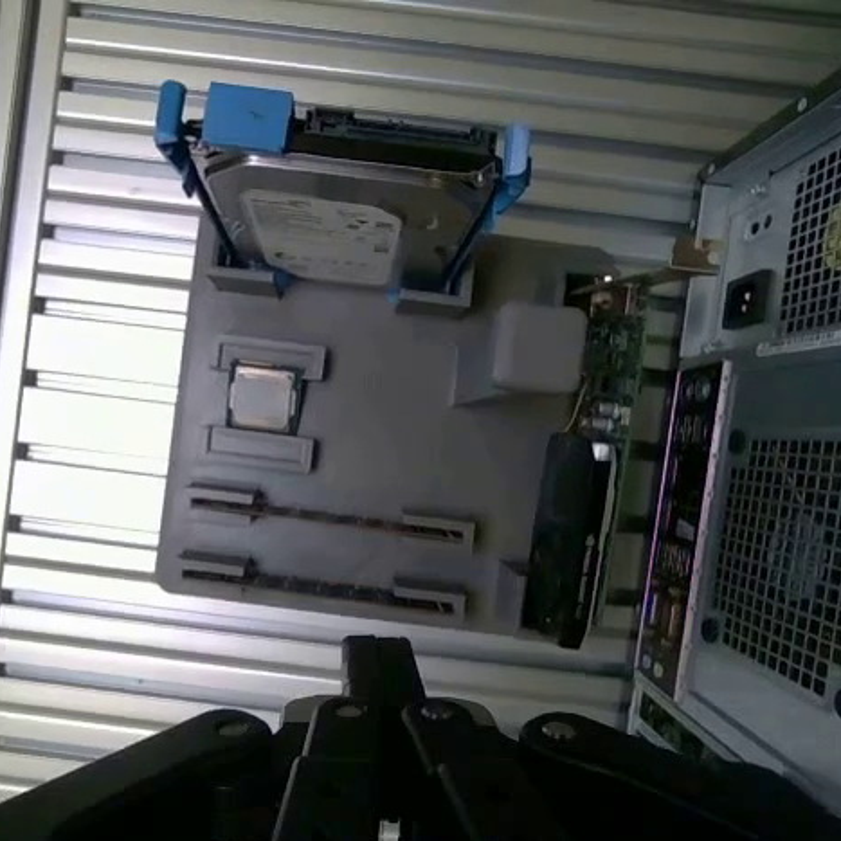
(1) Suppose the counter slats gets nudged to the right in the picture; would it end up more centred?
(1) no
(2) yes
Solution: 2
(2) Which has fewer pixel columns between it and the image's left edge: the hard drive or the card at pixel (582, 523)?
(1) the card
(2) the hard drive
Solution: 2
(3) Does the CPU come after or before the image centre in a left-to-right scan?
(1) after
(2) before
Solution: 2
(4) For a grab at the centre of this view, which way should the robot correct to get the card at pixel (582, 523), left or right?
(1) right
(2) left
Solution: 1
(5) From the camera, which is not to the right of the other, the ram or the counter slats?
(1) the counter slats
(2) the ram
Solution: 1
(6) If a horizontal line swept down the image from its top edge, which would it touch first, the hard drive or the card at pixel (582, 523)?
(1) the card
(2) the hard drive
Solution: 2
